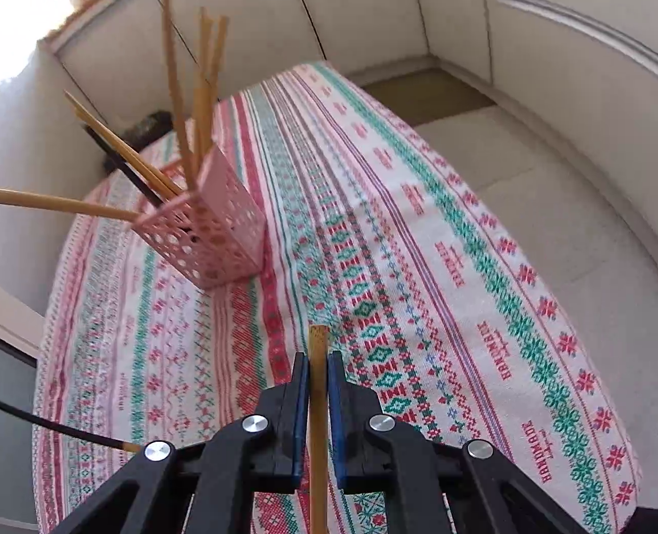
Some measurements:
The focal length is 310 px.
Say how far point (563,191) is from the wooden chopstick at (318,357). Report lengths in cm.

74.7

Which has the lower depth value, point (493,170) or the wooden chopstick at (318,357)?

wooden chopstick at (318,357)

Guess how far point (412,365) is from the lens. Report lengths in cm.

18.0

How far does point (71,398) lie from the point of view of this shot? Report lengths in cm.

24.6

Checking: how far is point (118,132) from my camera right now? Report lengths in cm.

86.3

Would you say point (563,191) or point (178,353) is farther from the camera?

point (563,191)

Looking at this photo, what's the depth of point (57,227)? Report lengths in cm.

54.1

